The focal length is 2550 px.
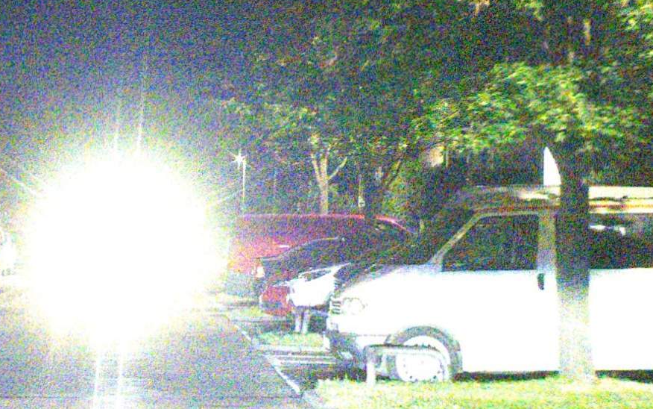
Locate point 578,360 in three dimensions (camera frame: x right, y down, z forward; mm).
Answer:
(2375, 1462, 24223)

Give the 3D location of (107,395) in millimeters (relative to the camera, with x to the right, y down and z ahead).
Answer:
(-2083, 1800, 24239)

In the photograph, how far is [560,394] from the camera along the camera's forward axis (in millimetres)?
22041

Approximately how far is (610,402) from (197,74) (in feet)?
153

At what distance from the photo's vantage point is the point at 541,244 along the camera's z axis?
84.8 ft

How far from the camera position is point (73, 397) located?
24006 mm

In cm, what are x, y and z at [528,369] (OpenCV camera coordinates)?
(190, 154, 2426)

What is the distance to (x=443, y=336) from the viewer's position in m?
24.2

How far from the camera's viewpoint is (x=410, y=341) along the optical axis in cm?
2432

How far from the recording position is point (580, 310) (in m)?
24.2

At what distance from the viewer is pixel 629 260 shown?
24404 mm

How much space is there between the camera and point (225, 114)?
5516cm

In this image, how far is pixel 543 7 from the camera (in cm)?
2090
